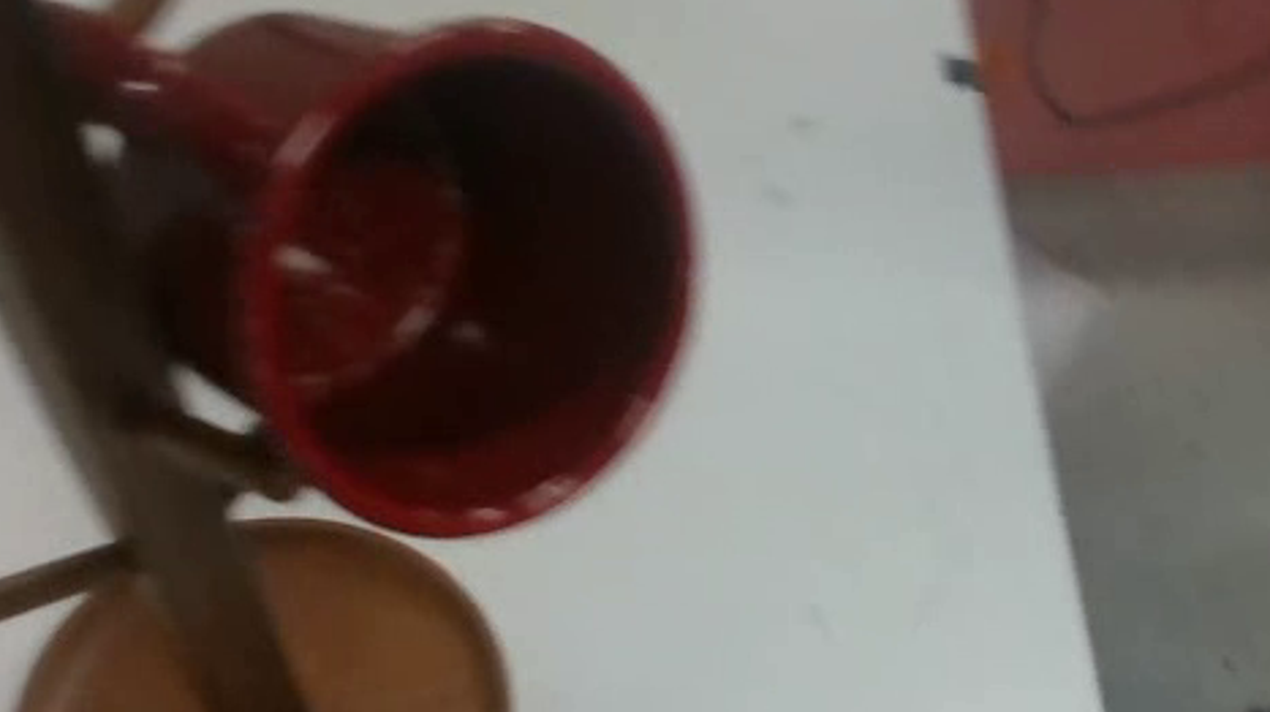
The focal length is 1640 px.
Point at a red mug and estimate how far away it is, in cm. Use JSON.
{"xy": [414, 237], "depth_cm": 40.1}
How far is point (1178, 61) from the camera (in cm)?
134.9
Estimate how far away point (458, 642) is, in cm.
53.9
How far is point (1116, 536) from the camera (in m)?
1.26
